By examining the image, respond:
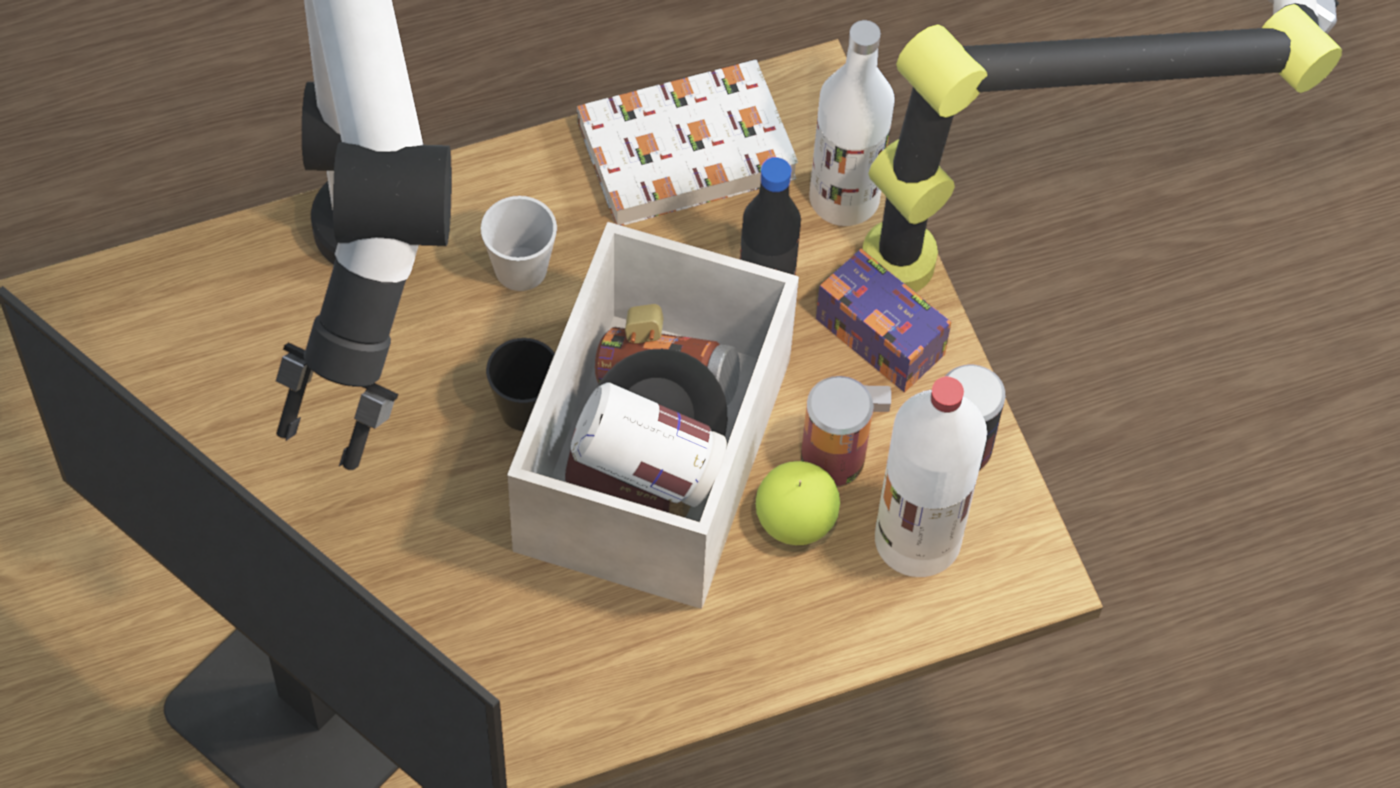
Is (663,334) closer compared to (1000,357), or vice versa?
(663,334)

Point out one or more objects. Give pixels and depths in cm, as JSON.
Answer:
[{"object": "jar", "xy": [648, 445], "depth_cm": 286.5}, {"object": "bottle", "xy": [851, 132], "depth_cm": 306.8}]

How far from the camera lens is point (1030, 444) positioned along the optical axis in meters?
4.00

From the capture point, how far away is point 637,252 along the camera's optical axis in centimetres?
303.4

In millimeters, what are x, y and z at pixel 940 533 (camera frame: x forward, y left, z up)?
(2945, -235, -136)

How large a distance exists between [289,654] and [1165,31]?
2.04 metres

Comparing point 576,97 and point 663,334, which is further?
point 576,97

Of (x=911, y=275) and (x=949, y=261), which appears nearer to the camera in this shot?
(x=911, y=275)

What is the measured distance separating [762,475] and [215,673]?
0.59 metres

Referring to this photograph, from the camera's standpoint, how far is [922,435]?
2.81m

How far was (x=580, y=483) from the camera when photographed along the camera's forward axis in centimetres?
301.1

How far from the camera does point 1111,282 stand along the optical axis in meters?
4.12

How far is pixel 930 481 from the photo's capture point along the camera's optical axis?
112.01 inches

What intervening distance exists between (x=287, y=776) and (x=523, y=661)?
25.7 centimetres

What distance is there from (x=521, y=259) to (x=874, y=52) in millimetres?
424

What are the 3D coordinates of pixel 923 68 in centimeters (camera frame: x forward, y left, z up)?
(288.3, -21.4, 31.2)

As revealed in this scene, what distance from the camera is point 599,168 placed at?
10.608 ft

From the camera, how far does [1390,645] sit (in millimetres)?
3873
